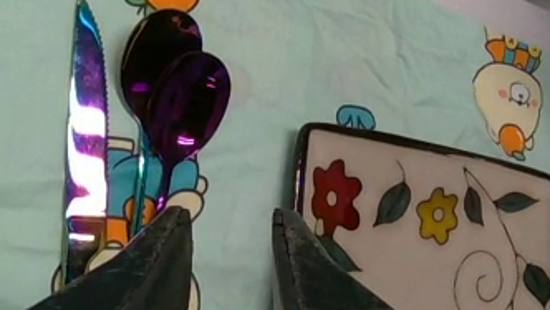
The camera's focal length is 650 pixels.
### Looking down the gripper's axis, how far ahead of the tips is the knife near (85,128)? (Unit: m) Roughly is fine.
0.12 m

### Looking at the image, does the knife near (85,128) sit to the right of the end effector?
nope

